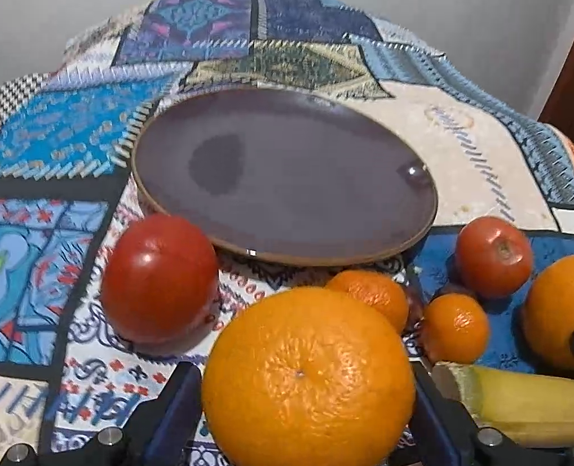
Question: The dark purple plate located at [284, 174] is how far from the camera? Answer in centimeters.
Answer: Roughly 21.9 cm

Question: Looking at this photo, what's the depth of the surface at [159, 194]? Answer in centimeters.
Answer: Roughly 16.8 cm

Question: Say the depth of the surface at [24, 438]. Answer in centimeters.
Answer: Roughly 8.0 cm

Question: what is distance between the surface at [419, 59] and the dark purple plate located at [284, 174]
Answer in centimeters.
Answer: Roughly 43.1 cm

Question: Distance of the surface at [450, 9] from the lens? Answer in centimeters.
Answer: Roughly 127.6 cm

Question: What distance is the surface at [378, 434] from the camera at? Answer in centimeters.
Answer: Roughly 7.6 cm

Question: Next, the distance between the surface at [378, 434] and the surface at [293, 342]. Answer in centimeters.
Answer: Roughly 3.3 cm

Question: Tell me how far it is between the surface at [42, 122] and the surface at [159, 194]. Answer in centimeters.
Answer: Roughly 22.4 cm

